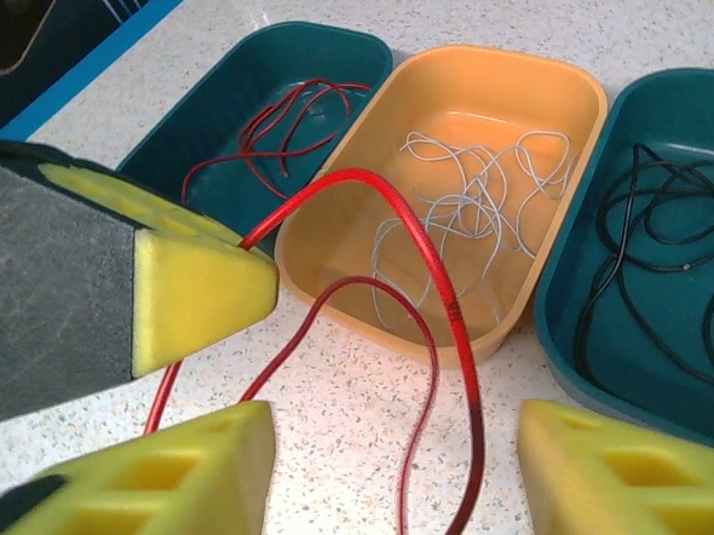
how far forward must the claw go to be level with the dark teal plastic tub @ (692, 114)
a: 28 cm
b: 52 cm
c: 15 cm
a
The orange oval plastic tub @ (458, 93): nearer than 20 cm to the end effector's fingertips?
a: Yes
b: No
b
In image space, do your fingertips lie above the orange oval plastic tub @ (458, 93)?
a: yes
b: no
b
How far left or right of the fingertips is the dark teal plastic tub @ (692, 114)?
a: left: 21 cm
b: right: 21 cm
b
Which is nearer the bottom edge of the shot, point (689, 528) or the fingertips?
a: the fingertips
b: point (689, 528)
b
